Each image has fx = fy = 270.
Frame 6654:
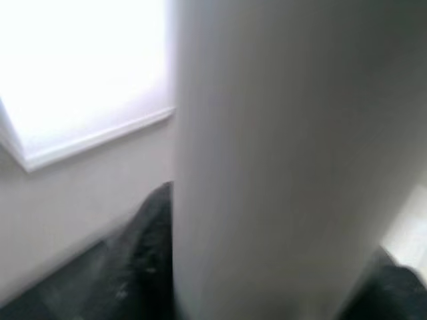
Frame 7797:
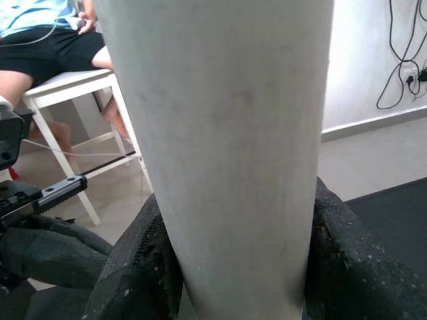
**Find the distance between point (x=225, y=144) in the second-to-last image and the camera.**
roughly 5.0 centimeters

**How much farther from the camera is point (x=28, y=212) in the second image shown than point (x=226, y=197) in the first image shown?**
12.4 centimeters

